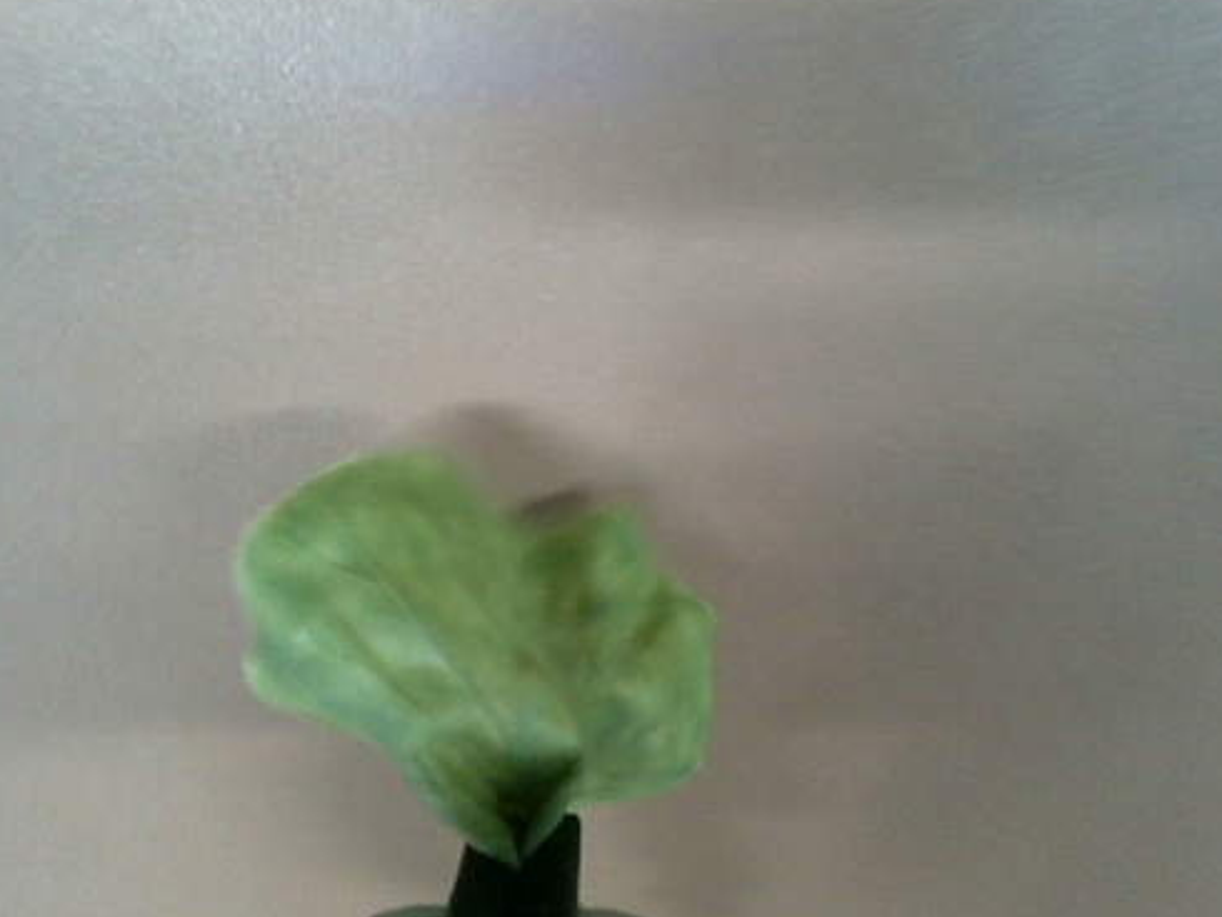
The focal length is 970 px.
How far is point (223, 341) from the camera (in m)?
0.171
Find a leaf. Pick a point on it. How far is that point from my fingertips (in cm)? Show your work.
Where the fingertips would meet: at (524, 899), depth ≈ 16.4 cm
Leaf: at (481, 658), depth ≈ 16.3 cm
Ahead = object depth − fingertip depth = 16.3 − 16.4 = -0.1 cm
Right of the fingertips ≈ -0.7 cm
Down from the fingertips ≈ -4.1 cm
Straight-line distance = √(ahead² + right² + down²) = √((-0.1)² + (-0.7)² + (-4.1)²) = 4.2 cm
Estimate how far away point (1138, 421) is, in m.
0.171
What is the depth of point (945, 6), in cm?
14.4
